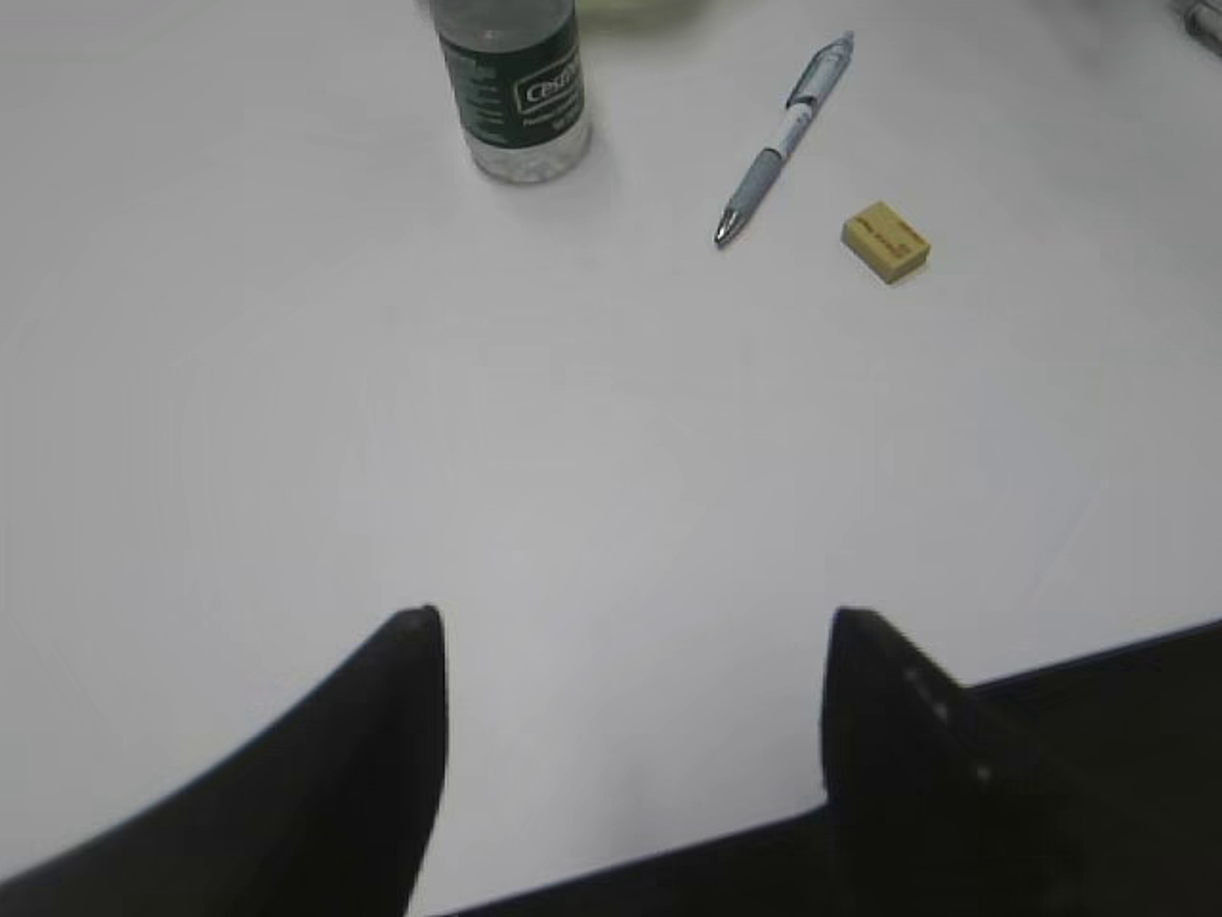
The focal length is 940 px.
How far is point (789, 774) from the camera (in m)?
0.31
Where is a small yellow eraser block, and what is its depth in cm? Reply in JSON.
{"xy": [881, 237], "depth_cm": 40.1}
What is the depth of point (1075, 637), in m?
0.33
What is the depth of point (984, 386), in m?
0.38
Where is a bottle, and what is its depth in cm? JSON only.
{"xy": [510, 48], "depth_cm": 37.1}
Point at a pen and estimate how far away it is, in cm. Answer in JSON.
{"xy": [829, 62], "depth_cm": 45.6}
